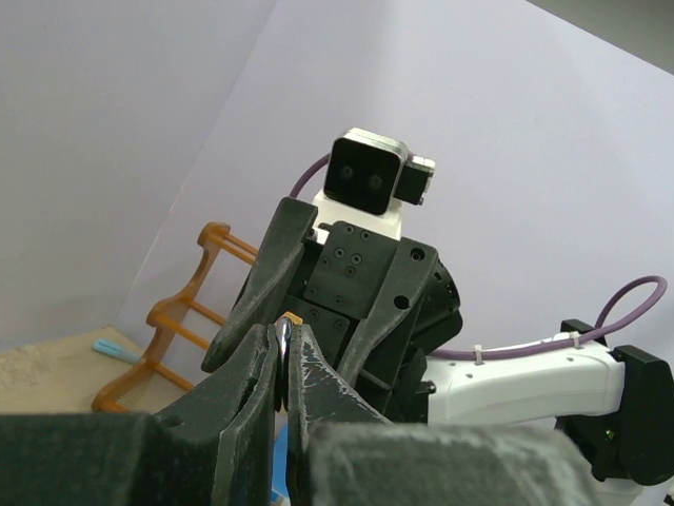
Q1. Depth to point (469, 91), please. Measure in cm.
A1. 82.6 centimeters

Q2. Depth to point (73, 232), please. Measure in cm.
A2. 66.4 centimeters

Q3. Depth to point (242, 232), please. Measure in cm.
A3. 87.5 centimeters

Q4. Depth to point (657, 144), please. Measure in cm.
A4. 79.1 centimeters

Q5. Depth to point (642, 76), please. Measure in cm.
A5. 79.3 centimeters

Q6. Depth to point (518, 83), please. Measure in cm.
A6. 81.6 centimeters

